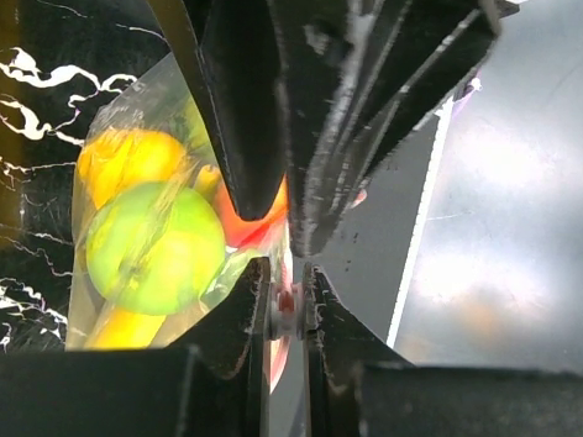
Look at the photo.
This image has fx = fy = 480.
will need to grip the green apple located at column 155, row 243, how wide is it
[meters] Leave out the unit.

0.079

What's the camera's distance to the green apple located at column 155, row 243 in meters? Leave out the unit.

0.260

